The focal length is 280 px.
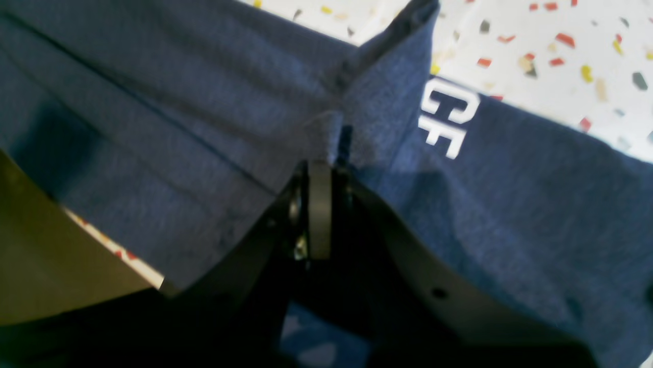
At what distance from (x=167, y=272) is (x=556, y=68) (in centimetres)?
27.9

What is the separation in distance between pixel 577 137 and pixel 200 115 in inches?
9.14

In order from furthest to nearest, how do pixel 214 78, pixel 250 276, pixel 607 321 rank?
pixel 214 78 > pixel 607 321 > pixel 250 276

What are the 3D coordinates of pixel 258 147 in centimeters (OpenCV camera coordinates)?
(-4.1, -2.2, 16.5)

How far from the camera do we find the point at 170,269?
0.17m

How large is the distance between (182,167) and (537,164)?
0.702 ft

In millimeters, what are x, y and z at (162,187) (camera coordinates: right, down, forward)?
(-106, 2, 180)

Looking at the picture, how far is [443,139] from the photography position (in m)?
0.17

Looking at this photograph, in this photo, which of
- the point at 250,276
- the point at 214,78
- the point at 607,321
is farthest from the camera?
the point at 214,78

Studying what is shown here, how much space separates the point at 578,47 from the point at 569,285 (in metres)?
0.15

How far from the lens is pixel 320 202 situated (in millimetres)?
96

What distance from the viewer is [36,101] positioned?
0.20 metres

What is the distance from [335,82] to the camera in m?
0.17

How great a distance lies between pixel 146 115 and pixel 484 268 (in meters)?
0.23

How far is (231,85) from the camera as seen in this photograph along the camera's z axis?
18.7cm

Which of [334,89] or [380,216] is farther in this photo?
[334,89]

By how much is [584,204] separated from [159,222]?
24.8cm

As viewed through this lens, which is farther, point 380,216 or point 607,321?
point 607,321

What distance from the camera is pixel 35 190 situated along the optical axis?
18.3 cm

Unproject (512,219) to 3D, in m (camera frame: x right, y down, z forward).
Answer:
(0.102, 0.019, 0.154)

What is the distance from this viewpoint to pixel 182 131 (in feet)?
0.61

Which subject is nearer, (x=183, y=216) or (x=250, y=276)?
(x=250, y=276)

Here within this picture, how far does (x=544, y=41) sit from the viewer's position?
7.31 inches
